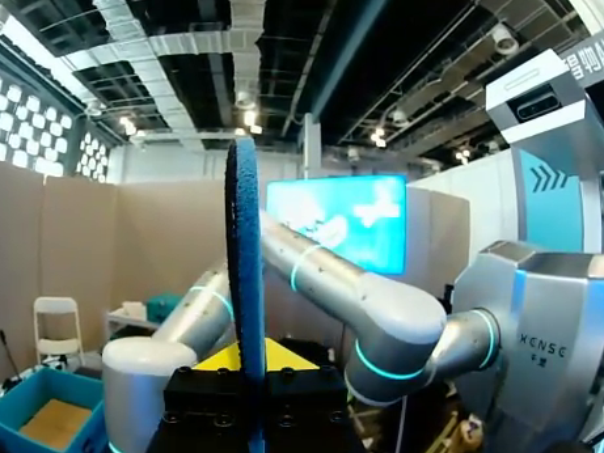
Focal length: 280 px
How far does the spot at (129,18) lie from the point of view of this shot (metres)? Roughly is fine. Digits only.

2.66

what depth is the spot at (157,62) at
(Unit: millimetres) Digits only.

3893

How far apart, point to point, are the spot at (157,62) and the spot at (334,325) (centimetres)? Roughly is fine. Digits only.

505

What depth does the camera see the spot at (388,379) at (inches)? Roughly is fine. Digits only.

13

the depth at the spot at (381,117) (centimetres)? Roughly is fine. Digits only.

677

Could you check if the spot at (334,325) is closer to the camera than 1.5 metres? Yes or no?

no

